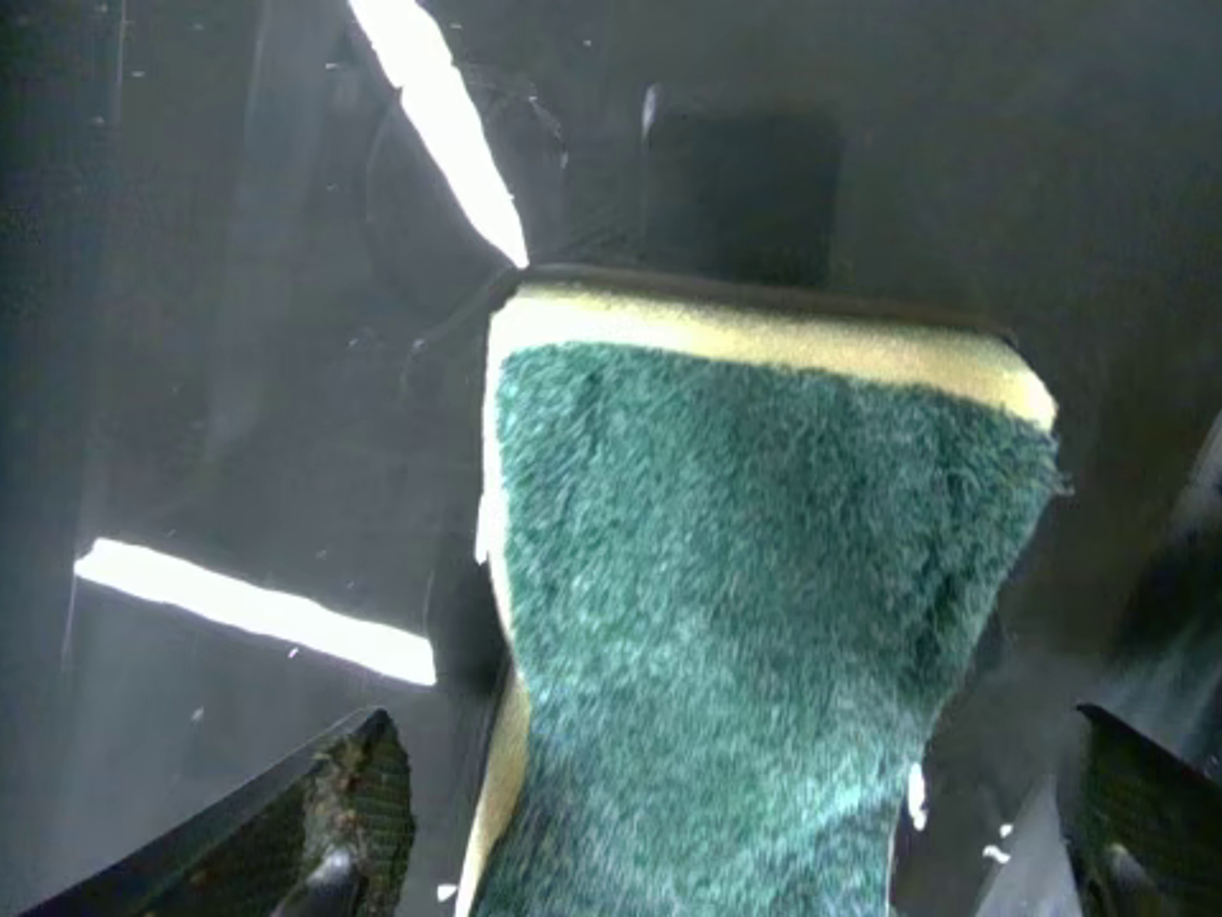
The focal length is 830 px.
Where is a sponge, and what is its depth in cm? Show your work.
Position in the image: (770, 472)
Endpoints: (497, 597), (985, 622)
Size in pixels = √((985 − 497)² + (622 − 597)²) = 489 px
Physical size ≈ 4.7 cm
Depth = focal length × physical size / size in pixels = 830 × 4.7 / 489 = 8.0 cm
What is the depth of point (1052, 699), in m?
0.11
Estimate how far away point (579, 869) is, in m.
0.09
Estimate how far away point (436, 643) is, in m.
0.11
